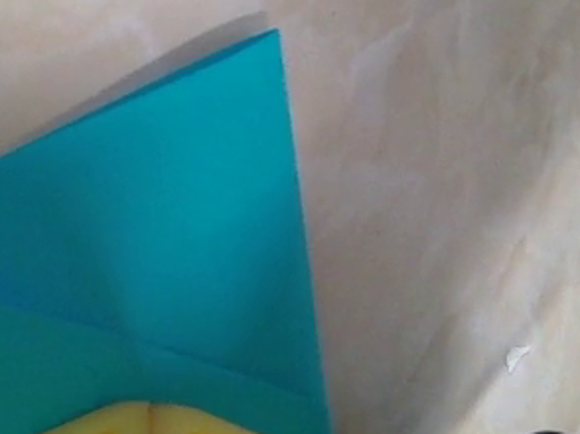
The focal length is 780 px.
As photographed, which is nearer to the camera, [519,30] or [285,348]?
[285,348]

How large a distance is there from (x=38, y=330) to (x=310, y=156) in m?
0.054

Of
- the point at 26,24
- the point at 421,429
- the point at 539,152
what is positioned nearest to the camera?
the point at 26,24

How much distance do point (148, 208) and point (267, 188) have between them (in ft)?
0.070

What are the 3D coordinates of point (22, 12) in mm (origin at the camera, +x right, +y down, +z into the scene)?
(-26, -20, 73)

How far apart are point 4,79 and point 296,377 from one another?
0.220 ft

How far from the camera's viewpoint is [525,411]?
0.219 metres

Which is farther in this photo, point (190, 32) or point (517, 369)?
point (517, 369)

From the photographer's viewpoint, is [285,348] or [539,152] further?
[539,152]

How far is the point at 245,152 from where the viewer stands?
0.331ft

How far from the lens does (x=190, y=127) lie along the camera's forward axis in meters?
0.092

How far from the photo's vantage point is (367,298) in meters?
0.139

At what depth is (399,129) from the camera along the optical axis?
13.9 cm

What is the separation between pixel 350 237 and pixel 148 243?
49 mm

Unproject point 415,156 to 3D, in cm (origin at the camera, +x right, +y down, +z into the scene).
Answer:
(2.2, -1.1, 14.5)

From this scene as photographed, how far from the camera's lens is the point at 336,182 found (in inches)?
4.93

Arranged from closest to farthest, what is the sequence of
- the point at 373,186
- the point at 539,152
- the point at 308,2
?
1. the point at 308,2
2. the point at 373,186
3. the point at 539,152

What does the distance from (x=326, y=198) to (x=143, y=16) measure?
4.8 cm

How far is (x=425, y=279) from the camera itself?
157 mm

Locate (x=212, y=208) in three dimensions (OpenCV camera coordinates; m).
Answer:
(-0.010, -0.001, 0.098)

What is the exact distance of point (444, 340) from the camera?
0.169 m

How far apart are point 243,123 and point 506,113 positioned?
9.2 cm

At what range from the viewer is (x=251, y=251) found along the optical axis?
106 mm
